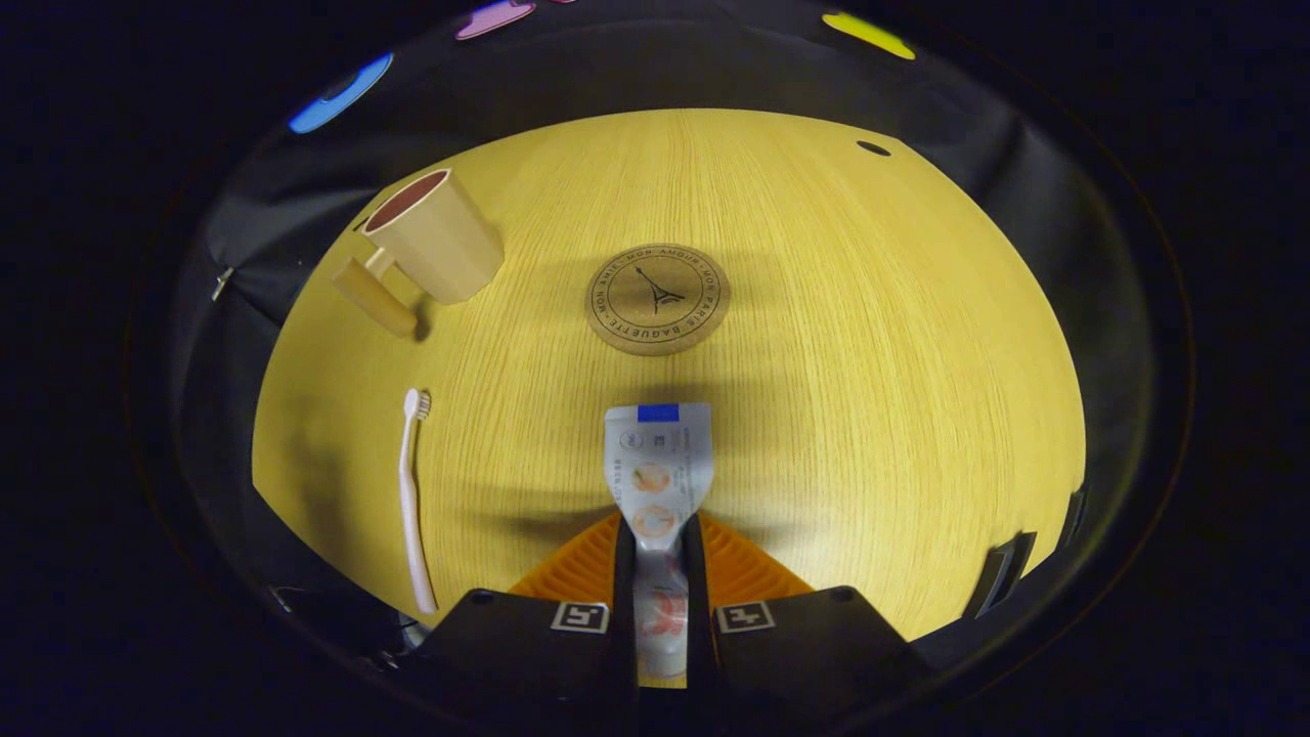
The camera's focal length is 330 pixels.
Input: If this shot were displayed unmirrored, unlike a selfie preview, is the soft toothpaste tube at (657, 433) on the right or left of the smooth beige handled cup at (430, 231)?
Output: right
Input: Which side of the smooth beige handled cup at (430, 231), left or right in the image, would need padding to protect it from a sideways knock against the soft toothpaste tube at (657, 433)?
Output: right
